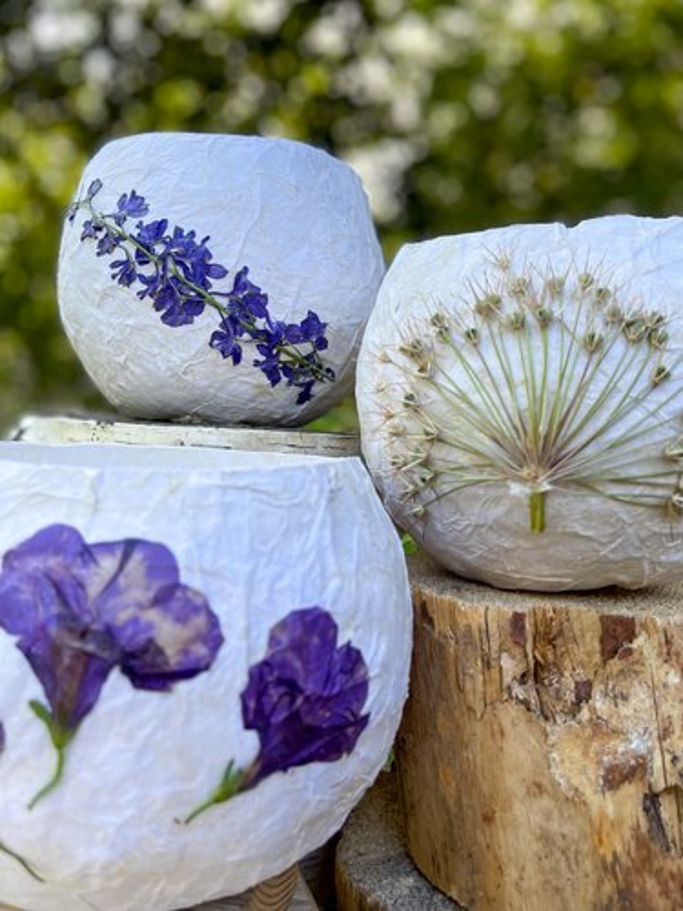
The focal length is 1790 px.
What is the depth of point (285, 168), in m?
0.631
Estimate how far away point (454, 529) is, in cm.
57.4
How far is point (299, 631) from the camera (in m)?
0.485
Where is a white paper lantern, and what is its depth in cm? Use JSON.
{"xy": [201, 286], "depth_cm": 61.3}
